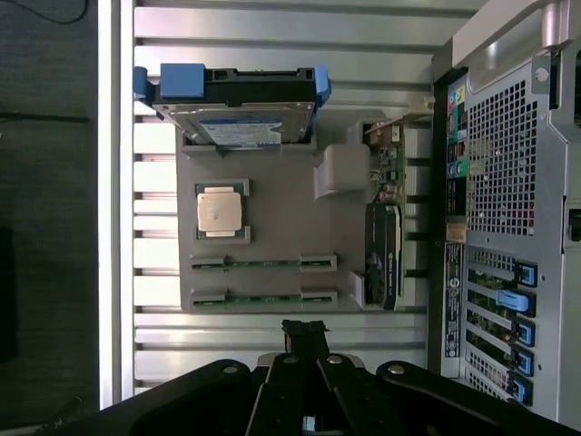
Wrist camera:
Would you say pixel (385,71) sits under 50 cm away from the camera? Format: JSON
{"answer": true}
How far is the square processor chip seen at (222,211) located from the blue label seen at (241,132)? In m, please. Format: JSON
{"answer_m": 0.095}
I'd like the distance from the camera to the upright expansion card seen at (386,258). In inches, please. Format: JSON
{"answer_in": 11.9}
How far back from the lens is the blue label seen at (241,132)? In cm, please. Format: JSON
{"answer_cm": 28.7}
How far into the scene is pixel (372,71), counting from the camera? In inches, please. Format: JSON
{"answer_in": 14.9}
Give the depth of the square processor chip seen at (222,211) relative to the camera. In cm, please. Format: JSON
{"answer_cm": 35.4}
